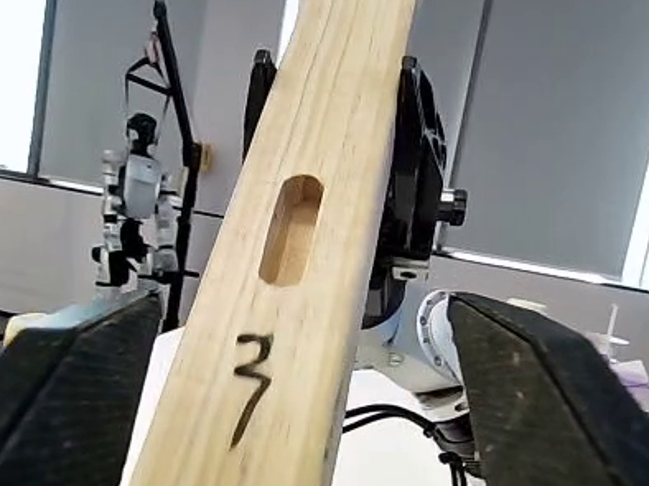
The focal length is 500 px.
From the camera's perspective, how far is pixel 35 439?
63 millimetres

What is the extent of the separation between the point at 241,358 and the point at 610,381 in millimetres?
68

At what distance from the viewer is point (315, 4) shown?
0.573ft

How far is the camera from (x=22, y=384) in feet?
0.217

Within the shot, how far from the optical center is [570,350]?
70 millimetres

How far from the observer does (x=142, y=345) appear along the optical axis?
9.6cm

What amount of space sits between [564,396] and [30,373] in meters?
0.071

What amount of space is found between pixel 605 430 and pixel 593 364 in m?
0.011

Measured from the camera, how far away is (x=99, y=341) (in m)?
0.080

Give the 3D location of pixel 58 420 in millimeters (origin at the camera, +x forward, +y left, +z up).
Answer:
(63, 34, -23)

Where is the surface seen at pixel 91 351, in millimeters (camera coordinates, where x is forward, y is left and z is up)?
(77, 36, -17)

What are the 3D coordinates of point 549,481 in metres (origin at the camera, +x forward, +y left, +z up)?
(0.067, -0.030, -0.032)

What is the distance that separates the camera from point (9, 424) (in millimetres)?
64

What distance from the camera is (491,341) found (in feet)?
0.260

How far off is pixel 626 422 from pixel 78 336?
7.3cm

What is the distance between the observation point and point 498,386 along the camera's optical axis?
0.077 metres

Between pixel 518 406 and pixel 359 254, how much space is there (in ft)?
0.183
